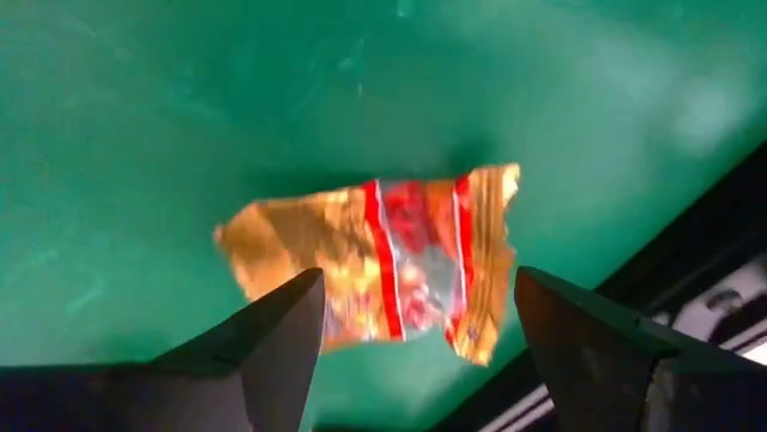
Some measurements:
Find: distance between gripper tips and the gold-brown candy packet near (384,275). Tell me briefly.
About 1.2 centimeters from the gold-brown candy packet near (384,275).
